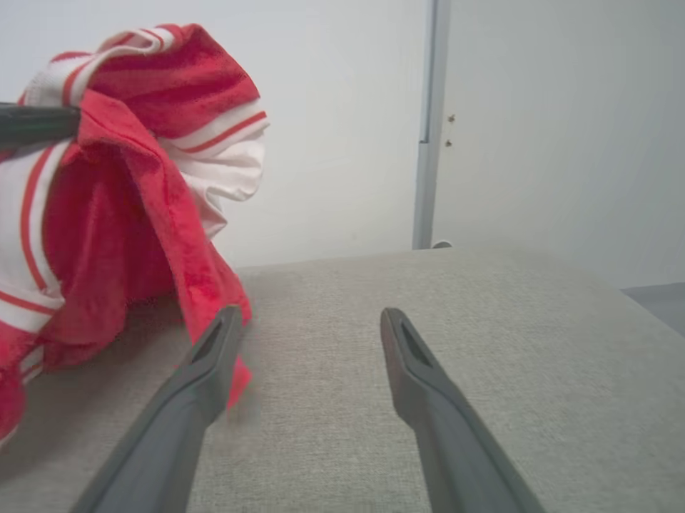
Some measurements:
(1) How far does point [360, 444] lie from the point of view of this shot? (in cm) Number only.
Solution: 21
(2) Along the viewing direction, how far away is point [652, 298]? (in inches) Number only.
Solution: 34
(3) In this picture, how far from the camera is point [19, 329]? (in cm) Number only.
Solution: 14
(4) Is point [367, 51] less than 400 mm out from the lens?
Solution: No
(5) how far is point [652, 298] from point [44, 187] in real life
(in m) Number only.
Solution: 1.11
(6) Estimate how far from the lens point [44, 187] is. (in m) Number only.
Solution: 0.13
